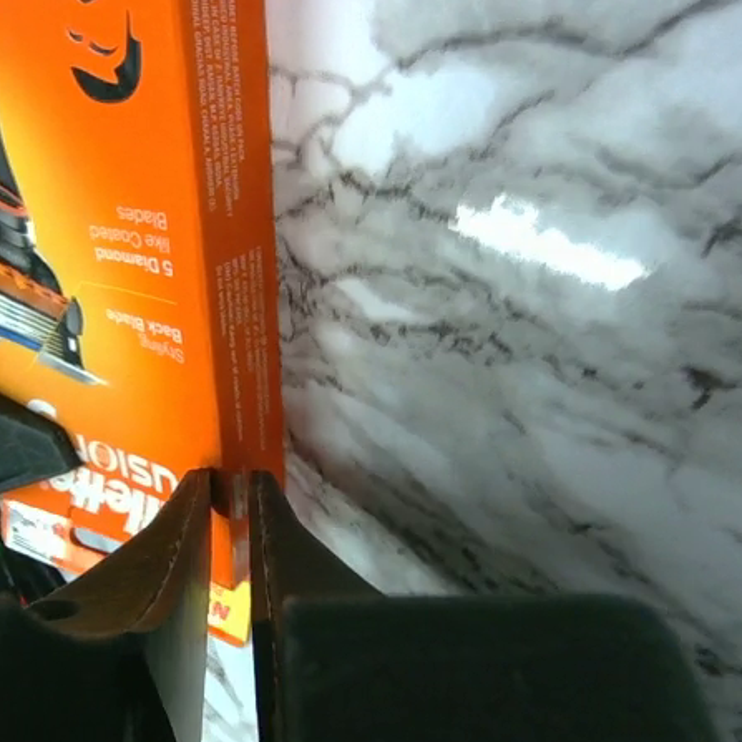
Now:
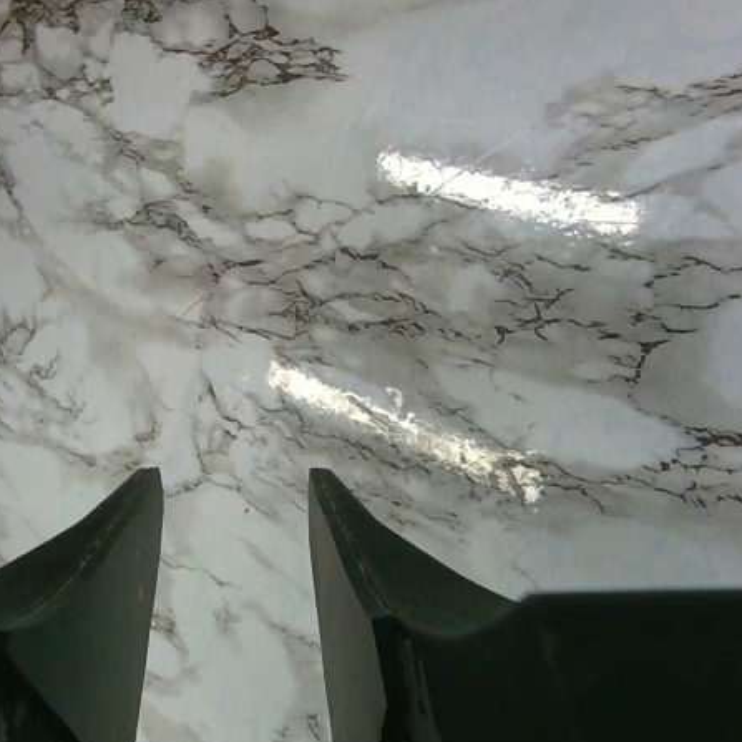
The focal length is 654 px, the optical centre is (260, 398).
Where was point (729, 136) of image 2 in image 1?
out of view
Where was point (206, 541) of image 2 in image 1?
hidden
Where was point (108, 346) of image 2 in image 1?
hidden
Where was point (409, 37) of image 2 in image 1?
out of view
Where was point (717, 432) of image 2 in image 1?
out of view
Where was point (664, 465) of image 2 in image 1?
out of view
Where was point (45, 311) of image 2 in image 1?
hidden
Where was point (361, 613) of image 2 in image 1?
on the gripper
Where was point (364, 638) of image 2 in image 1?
on the gripper
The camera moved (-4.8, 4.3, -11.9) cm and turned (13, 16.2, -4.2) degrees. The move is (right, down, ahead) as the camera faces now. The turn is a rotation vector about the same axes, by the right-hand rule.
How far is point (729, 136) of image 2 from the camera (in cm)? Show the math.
In image 1: out of view, so can't triangulate
Depth by eye ≈ 16.8 cm
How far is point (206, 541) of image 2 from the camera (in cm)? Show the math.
In image 1: hidden, so can't triangulate
Depth by eye ≈ 30.6 cm
